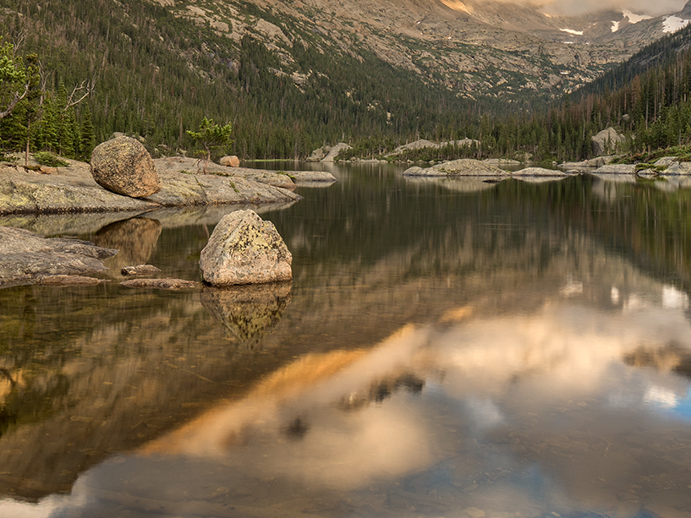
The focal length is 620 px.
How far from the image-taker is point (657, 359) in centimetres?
1446

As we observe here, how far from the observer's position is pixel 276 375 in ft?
43.4

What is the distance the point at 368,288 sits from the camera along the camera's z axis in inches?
882

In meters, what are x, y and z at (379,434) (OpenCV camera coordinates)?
(0.56, 2.81, 10.63)

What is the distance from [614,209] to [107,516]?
168 feet

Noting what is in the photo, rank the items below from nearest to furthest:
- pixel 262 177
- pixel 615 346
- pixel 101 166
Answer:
1. pixel 615 346
2. pixel 101 166
3. pixel 262 177

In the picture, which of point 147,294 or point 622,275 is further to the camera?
point 622,275

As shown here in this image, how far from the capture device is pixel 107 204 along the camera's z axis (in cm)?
4775

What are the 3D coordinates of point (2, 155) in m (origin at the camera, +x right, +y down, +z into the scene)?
(-31.79, -9.69, 56.83)

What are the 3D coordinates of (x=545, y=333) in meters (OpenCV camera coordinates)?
(5.26, 1.89, 16.76)

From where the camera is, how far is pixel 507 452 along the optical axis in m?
9.92

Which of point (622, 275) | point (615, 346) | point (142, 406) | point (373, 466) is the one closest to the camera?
point (373, 466)

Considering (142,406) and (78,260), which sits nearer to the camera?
(142,406)

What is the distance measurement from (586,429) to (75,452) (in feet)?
26.4

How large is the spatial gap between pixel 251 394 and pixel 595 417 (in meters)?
6.19

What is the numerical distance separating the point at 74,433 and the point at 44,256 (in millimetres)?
16361

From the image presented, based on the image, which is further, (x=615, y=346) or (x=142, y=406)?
(x=615, y=346)

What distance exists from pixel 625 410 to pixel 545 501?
13.1ft

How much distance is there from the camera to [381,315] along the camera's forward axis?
61.1 feet

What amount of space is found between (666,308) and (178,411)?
15.2 m

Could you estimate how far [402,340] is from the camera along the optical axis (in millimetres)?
16105

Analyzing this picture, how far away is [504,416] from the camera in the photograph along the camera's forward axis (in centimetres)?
1140

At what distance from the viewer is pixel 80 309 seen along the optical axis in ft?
59.5
